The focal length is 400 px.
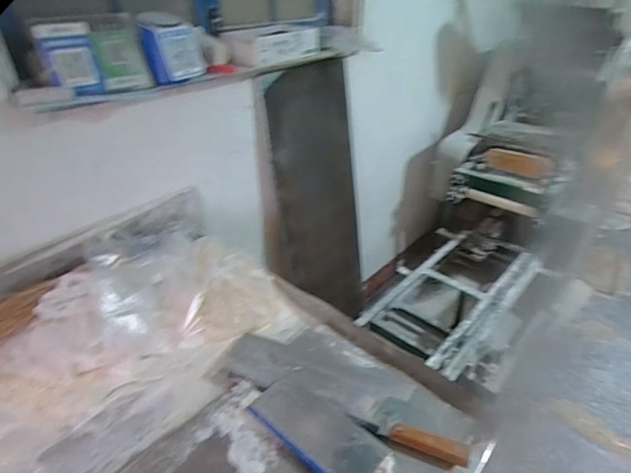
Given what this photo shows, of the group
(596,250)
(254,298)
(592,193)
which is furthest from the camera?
(596,250)

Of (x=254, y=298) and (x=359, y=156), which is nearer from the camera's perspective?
(x=254, y=298)

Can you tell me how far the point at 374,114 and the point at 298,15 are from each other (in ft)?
1.419

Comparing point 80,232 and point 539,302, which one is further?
point 539,302

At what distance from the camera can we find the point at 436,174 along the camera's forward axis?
5.982 ft

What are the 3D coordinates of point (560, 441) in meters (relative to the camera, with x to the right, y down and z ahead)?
(0.912, 0.763, 1.498)

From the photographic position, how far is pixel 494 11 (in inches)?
73.34

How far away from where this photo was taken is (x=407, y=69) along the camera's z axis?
1.621 metres

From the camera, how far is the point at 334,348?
792mm

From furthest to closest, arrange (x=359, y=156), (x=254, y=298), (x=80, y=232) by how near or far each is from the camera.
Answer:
(x=359, y=156) > (x=254, y=298) > (x=80, y=232)

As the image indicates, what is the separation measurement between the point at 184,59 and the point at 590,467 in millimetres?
1819

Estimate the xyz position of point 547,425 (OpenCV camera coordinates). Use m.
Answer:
(0.891, 0.726, 1.549)

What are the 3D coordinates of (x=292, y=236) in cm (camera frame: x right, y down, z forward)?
(-7.7, 0.1, 133.4)

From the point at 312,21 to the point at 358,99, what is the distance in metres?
0.287

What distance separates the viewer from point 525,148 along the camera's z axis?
163.9 cm

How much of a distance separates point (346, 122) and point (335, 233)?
402 millimetres

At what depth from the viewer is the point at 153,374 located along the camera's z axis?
76.6 cm

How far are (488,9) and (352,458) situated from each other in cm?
200.4

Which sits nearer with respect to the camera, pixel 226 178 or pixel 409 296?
pixel 226 178

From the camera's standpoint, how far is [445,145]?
181.1cm

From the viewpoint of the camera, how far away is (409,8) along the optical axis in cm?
151.2

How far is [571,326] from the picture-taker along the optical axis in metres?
1.965

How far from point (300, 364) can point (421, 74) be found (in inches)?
56.13
